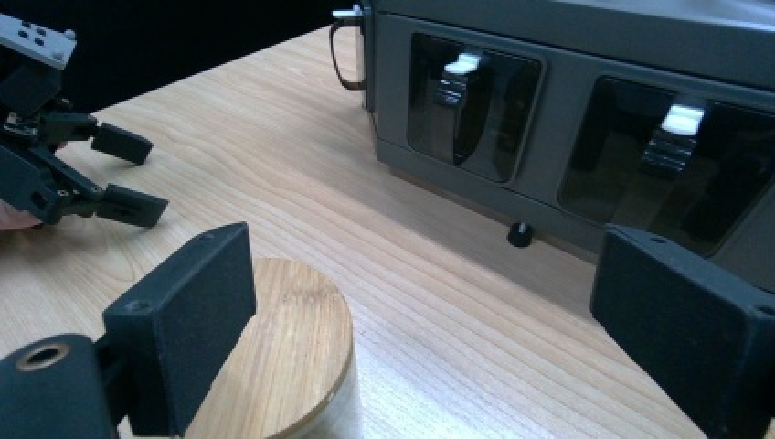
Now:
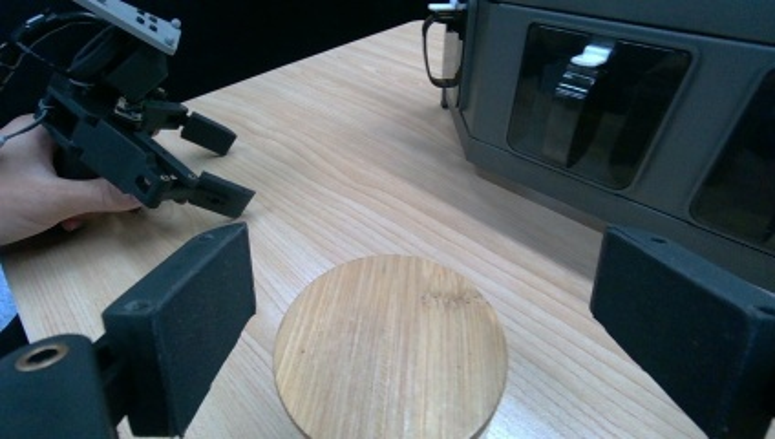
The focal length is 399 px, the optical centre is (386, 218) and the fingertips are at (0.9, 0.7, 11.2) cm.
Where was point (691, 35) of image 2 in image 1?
[541, 46]
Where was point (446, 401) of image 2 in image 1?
[289, 386]
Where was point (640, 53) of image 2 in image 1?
[504, 62]
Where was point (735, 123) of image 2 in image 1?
[580, 123]
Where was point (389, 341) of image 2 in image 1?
[248, 337]
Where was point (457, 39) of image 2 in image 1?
[362, 44]
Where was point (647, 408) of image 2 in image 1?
[521, 377]
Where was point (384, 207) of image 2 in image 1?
[299, 209]
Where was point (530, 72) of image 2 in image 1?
[418, 77]
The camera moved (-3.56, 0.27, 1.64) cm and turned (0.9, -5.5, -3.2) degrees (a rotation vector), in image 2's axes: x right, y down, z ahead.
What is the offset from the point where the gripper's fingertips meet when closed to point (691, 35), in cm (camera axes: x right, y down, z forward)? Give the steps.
Same point in image 1: (541, 46)
Lens distortion: small
Without the rotation = (541, 46) rotated by (-0.9, 5.5, 3.2) degrees = (595, 56)
Shift in x = 595 - 691 = -96 px
Pixels from centre = 595 - 386 = 209 px
Depth = (focal length × move right - pixels from centre × move ahead) / shift = (399 × (-3.56) - 209 × 1.64) / (-96) = (-1420.44 - 342.76) / (-96) = -1763.2 / (-96) = 18.4 cm
Right of the camera ≈ 14.3 cm
Down from the camera ≈ -8.5 cm
From the fingertips = (right, down, depth) - fingertips = (14.3, -8.5, 18.4) - (0.9, 0.7, 11.2) = (13.4, -9.2, 7.2) cm
Between the fingers? no
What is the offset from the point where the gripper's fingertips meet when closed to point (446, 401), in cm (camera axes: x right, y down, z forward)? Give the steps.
Same point in image 1: (289, 386)
Lens distortion: small
Without the rotation = (289, 386) rotated by (-0.9, 5.5, 3.2) degrees = (319, 385)
Shift in x = 319 - 446 = -127 px
Pixels from centre = 319 - 386 = -67 px
Depth = (focal length × move right - pixels from centre × move ahead) / shift = (399 × (-3.56) - (-67) × 1.64) / (-127) = (-1420.44 - (-109.88)) / (-127) = -1310.56 / (-127) = 10.3 cm
Right of the camera = (x - centre x) × depth / focal length = (446 - 386) × 10.3 / 399 = 1.5 cm
Down from the camera = (y - centre y) × depth / focal length = (401 - 218) × 10.3 / 399 = 4.7 cm
From the fingertips = (right, down, depth) - fingertips = (1.5, 4.7, 10.3) - (0.9, 0.7, 11.2) = (0.6, 4.0, -0.9) cm
Between the fingers? no
